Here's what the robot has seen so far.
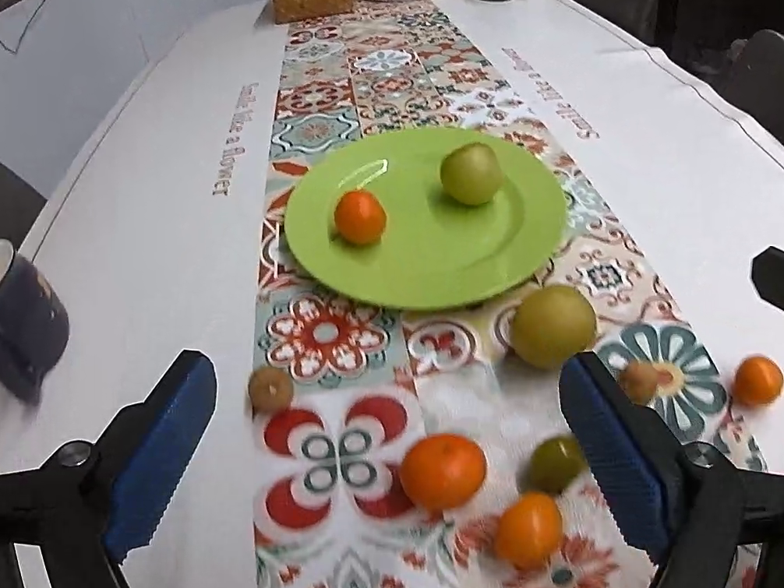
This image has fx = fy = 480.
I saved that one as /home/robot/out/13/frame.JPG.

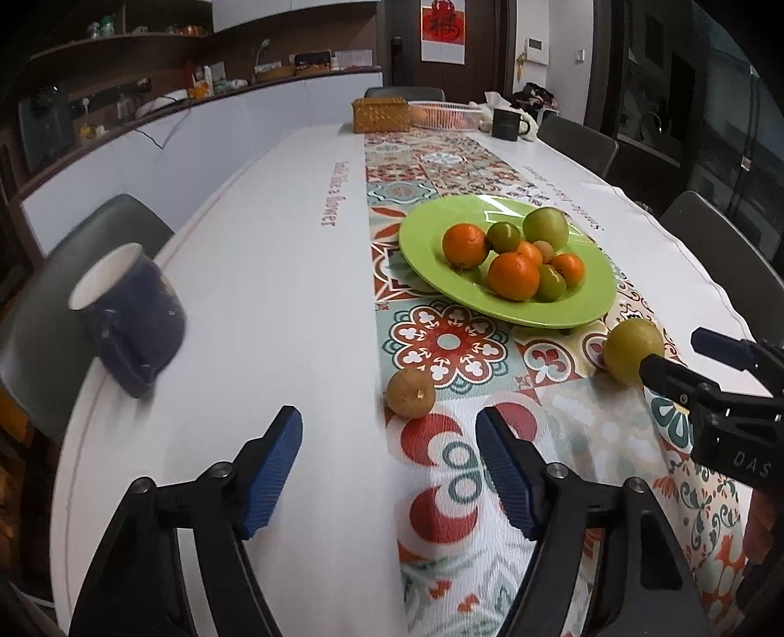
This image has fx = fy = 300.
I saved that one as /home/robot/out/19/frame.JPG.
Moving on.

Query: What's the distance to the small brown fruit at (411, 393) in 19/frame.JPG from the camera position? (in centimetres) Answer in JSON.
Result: {"value_cm": 15.7}
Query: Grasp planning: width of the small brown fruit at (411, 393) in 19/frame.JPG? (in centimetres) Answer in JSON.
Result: {"value_cm": 2.8}
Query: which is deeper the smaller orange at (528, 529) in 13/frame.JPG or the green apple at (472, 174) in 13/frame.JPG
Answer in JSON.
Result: {"value": "green apple"}
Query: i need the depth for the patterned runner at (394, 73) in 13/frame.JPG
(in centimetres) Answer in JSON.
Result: {"value_cm": 62.5}
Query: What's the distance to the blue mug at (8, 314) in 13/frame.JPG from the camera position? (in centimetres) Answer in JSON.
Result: {"value_cm": 25.5}
